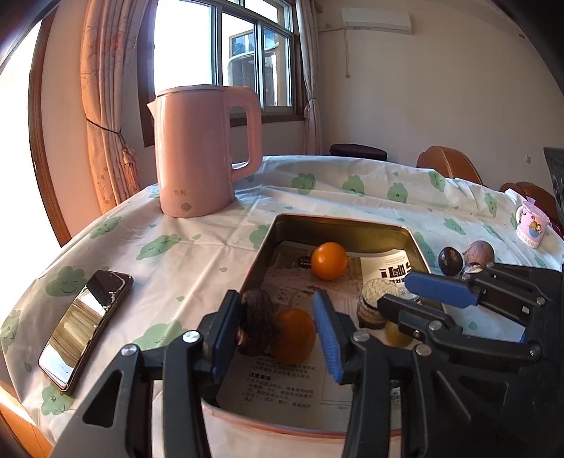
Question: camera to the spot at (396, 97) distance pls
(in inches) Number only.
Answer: 67.1

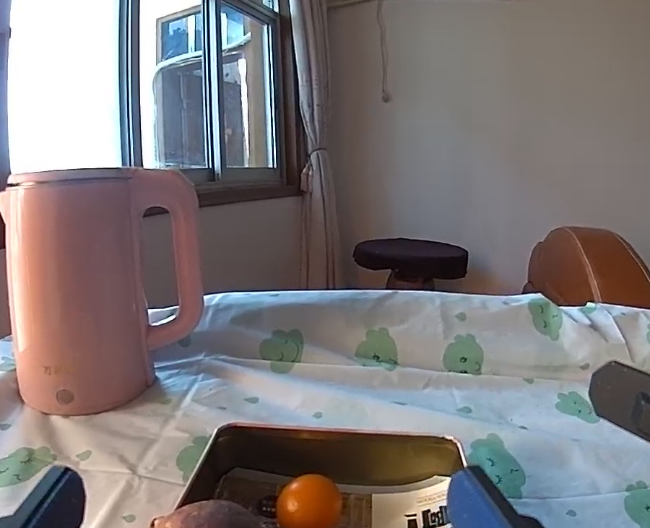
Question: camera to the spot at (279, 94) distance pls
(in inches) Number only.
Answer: 91.1

